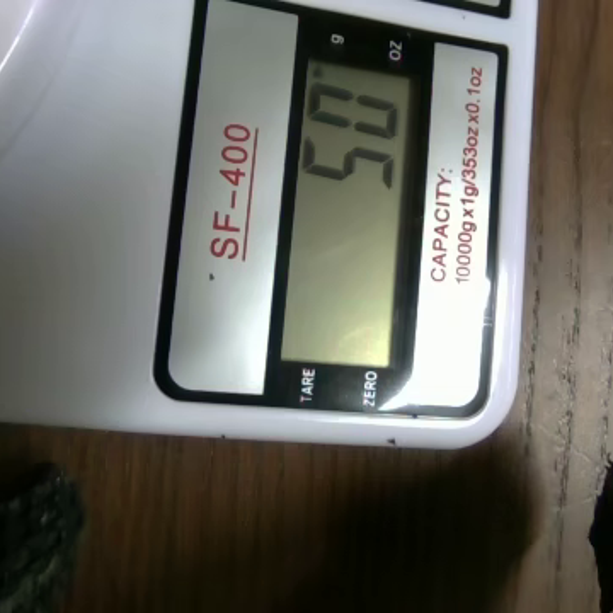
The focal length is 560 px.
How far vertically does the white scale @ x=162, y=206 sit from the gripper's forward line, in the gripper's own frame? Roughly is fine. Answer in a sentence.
Viewed through the wrist-mounted camera, the white scale is displaced vertically from the gripper's boresight by 2 in up.
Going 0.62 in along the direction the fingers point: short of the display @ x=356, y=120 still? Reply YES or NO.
YES
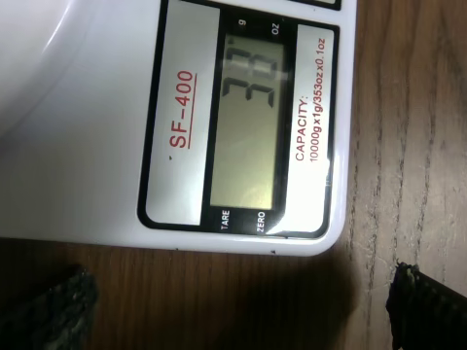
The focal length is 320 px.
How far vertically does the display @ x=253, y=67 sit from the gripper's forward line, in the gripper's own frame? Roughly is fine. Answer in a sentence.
Viewed through the wrist-mounted camera, the display @ x=253, y=67 is displaced vertically from the gripper's boresight by 2 in up.
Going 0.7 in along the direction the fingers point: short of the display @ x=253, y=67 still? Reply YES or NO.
YES
